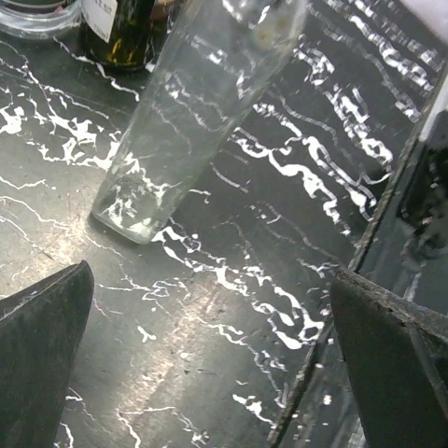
Prompt: The bottle @ 124,27 sideways from the fingers: how far (inches)? A rough figure will do. Tell me briefly.
Response: Something like 3in left.

Prompt: how far is the bottle @ 124,27 in front of gripper along the direction its pointing
Measure in inches. A rough figure will do. Tell me briefly.
Response: About 9in.

